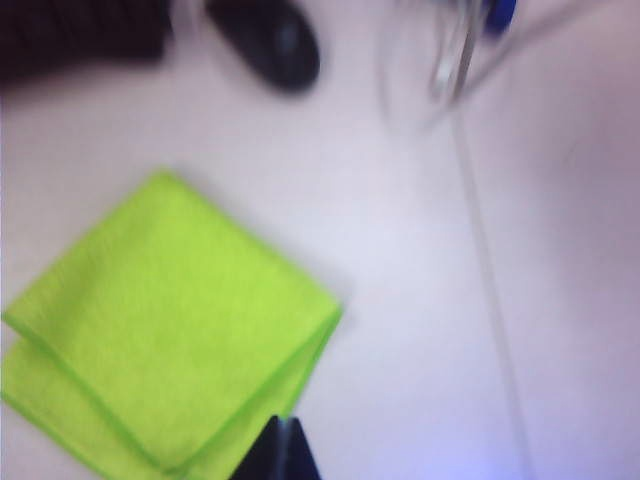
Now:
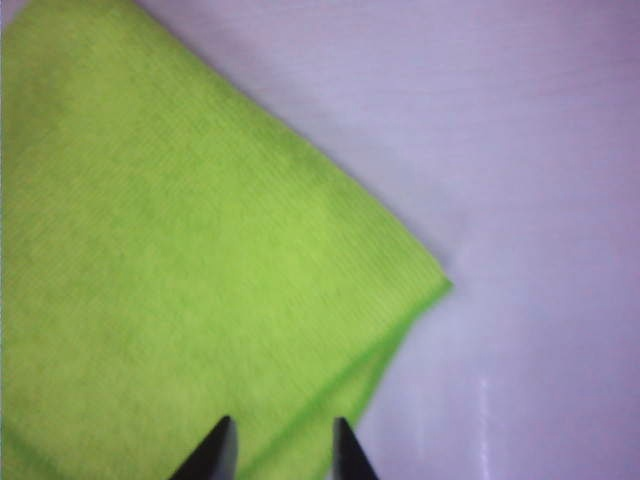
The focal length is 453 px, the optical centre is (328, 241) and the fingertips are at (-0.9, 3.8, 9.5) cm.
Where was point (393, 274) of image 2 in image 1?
[311, 304]
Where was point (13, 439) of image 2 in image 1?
[95, 403]
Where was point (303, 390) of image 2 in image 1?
[265, 369]
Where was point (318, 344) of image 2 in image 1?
[273, 344]
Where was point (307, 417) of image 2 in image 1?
[268, 390]
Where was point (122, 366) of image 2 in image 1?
[164, 358]
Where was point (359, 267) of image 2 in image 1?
[293, 302]
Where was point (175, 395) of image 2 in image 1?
[192, 376]
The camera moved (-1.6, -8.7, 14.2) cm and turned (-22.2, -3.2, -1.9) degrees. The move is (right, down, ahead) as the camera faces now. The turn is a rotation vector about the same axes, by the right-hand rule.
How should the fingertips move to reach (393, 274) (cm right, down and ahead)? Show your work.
Same point in image 1: (311, 304)
Lens distortion: small
Corrected for the turn = (311, 304) rotated by (22.2, 3.2, 1.9) degrees = (337, 125)
Shift in y = 125 − 274 = -149 px
Pixels from centre = 125 − 241 = -116 px
Depth = (focal length × move down − pixels from centre × move ahead) / shift = (453 × (-8.7) − (-116) × 14.2) / (-149) = (-3941.1 − (-1647.2)) / (-149) = -2293.9 / (-149) = 15.4 cm
Right of the camera = (x − centre x) × depth / focal length = (393 − 328) × 15.4 / 453 = 2.2 cm
Down from the camera = (y − centre y) × depth / focal length = (274 − 241) × 15.4 / 453 = 1.1 cm
Offset = (right, down, depth) − fingertips = (2.2, 1.1, 15.4) − (-0.9, 3.8, 9.5) = (3.1, -2.7, 5.9) cm
Would closing now pinch that exact spot? no
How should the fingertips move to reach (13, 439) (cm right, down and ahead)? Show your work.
Same point in image 1: (95, 403)
Lens distortion: small
Corrected for the turn = (95, 403) rotated by (22.2, 3.2, 1.9) degrees = (136, 213)
Shift in y = 213 − 439 = -226 px
Pixels from centre = 213 − 241 = -28 px
Depth = (focal length × move down − pixels from centre × move ahead) / shift = (453 × (-8.7) − (-28) × 14.2) / (-226) = (-3941.1 − (-397.6)) / (-226) = -3543.5 / (-226) = 15.7 cm
Right of the camera = (x − centre x) × depth / focal length = (13 − 328) × 15.7 / 453 = -10.9 cm
Down from the camera = (y − centre y) × depth / focal length = (439 − 241) × 15.7 / 453 = 6.9 cm
Offset = (right, down, depth) − fingertips = (-10.9, 6.9, 15.7) − (-0.9, 3.8, 9.5) = (-10.0, 3.1, 6.2) cm
Would closing now pinch that exact spot? no
